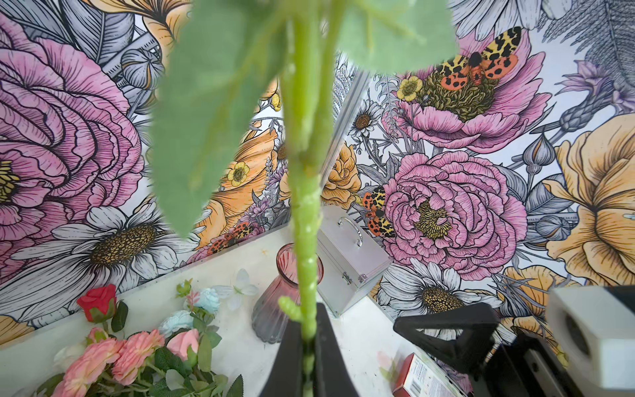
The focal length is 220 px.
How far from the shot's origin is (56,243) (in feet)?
1.148

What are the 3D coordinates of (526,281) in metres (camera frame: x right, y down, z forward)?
(0.506, 0.195, 0.520)

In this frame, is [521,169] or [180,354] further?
[521,169]

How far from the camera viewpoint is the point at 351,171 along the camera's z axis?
30.26 inches

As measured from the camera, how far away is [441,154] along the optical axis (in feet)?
1.916

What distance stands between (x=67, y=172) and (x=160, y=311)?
0.319 metres

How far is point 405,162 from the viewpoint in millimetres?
648

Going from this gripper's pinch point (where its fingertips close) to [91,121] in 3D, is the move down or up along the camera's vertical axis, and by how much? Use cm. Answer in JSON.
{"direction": "up", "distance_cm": 14.0}

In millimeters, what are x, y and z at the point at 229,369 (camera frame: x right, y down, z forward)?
(-165, 335, 450)

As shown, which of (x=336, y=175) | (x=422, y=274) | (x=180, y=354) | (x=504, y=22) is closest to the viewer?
(x=180, y=354)

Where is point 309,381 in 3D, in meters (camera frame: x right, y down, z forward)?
(0.000, 0.054, 0.068)

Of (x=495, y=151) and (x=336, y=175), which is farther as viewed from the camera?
(x=336, y=175)

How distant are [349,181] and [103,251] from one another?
653 mm

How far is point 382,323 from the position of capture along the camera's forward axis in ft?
2.201

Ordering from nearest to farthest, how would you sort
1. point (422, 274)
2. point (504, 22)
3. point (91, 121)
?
point (91, 121)
point (504, 22)
point (422, 274)

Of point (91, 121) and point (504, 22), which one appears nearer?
point (91, 121)

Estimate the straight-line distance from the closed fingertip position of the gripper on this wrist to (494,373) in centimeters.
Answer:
19.5

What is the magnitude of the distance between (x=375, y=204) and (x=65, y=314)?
77.3 cm

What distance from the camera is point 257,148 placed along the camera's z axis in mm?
548

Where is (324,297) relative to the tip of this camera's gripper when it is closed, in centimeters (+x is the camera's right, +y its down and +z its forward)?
(4.1, 24.0, 56.2)

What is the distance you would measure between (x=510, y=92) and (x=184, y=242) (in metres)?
0.812

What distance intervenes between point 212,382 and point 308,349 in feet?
1.460

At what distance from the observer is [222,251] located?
68.0cm

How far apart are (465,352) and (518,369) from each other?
0.034 metres

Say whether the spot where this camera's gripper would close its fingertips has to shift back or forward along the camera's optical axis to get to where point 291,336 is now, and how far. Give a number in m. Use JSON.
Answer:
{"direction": "back", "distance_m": 0.021}

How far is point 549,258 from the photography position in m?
0.489

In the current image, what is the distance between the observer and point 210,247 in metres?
0.637
